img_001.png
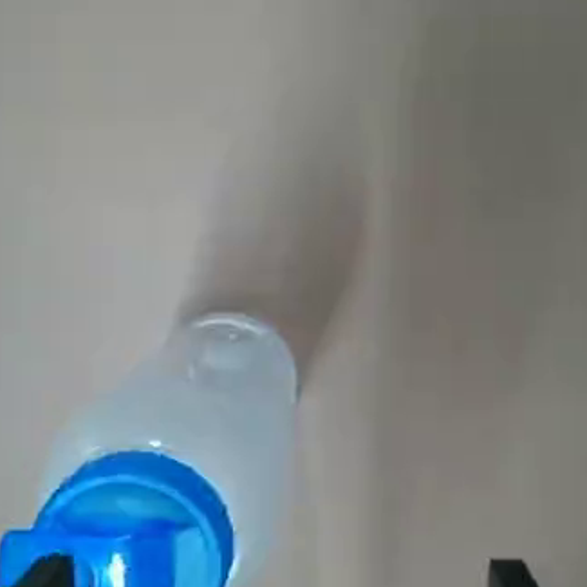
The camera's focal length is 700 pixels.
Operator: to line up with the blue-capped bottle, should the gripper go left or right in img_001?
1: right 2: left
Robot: 2: left
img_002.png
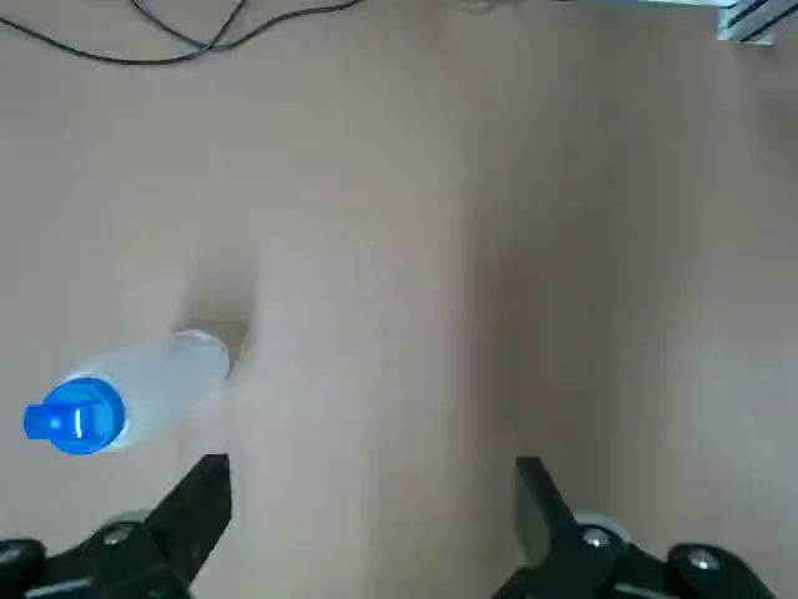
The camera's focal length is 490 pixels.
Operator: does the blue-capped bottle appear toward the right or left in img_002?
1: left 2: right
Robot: 1: left
